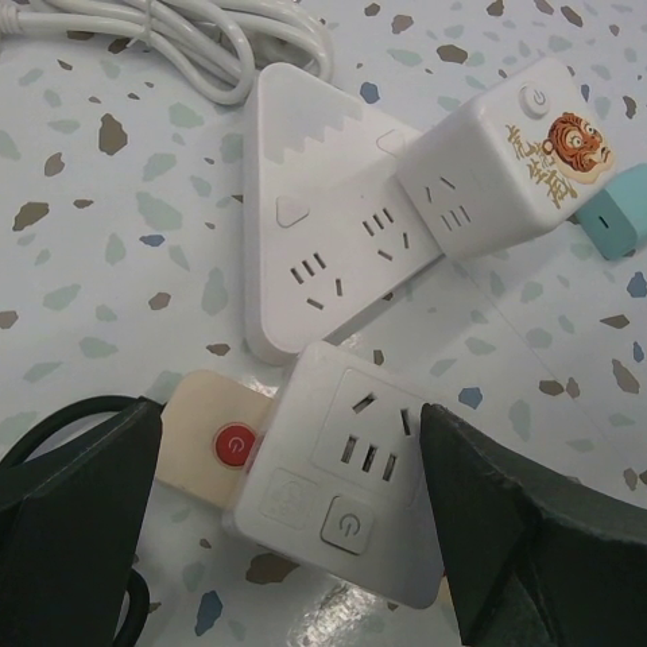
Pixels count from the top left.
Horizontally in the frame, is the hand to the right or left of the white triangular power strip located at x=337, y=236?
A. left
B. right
A

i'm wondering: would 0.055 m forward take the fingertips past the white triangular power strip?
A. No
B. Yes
A

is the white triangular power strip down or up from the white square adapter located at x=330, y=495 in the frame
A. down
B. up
B

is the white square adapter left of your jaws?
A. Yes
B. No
B

